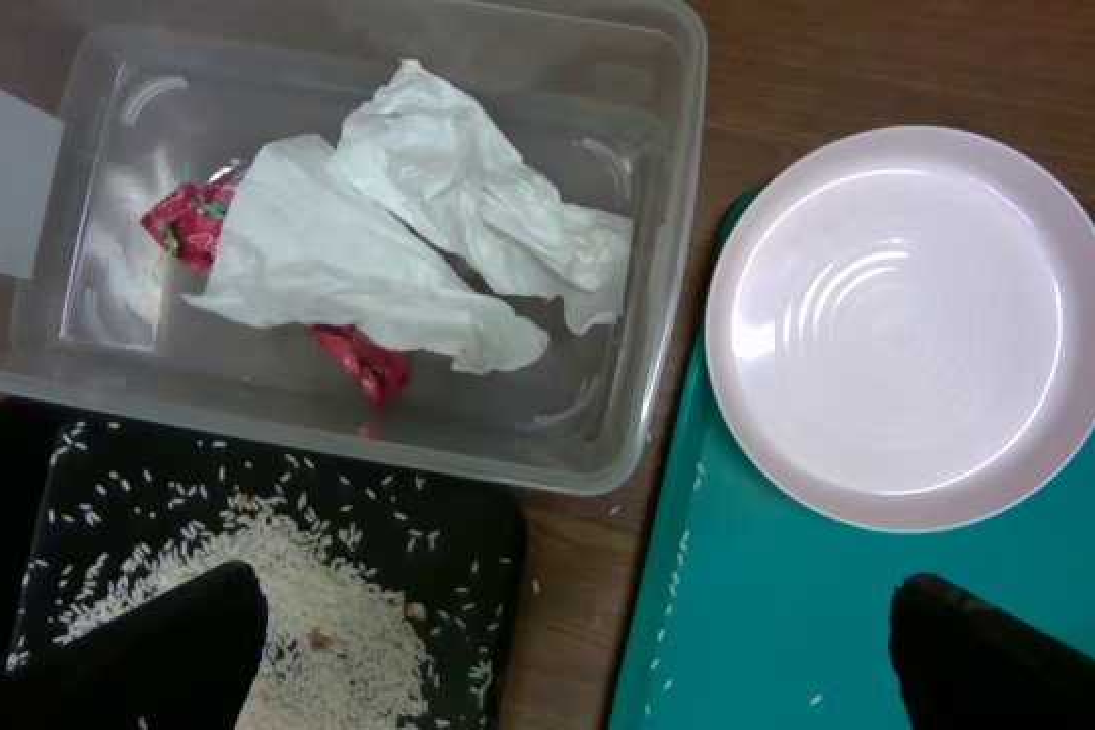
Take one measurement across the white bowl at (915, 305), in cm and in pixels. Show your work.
Actual size ≈ 18.9 cm
Edge pixels: (913, 126), (913, 530)
Size in the image = 530 - 126 = 404 px
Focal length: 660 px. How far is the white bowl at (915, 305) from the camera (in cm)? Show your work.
Distance from the camera = focal length * actual size / size in the image = 660 * 18.9 / 404 = 30.9 cm
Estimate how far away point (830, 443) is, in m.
0.320
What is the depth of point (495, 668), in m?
0.324
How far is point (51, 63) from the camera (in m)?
0.319
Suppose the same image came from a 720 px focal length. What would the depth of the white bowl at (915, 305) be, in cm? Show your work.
Distance from the camera = focal length * actual size / size in the image = 720 * 18.9 / 404 = 33.7 cm
